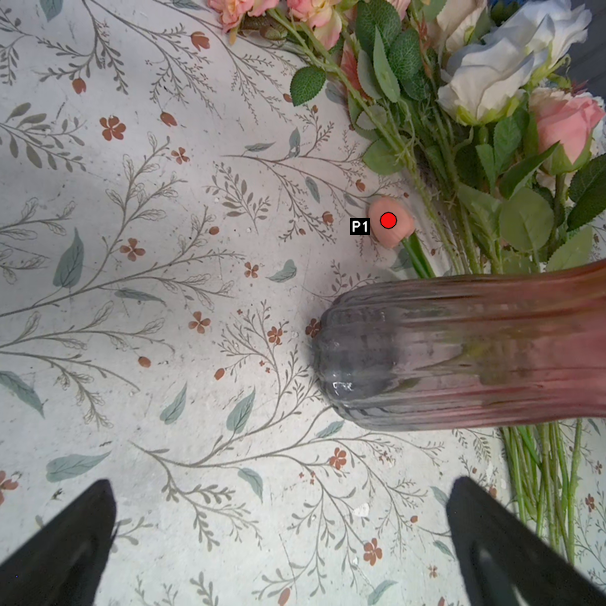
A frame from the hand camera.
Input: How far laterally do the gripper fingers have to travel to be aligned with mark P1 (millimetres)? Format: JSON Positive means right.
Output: {"right_mm": 95}
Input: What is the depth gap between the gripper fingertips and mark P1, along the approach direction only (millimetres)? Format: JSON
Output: {"estimate_mm": 226}
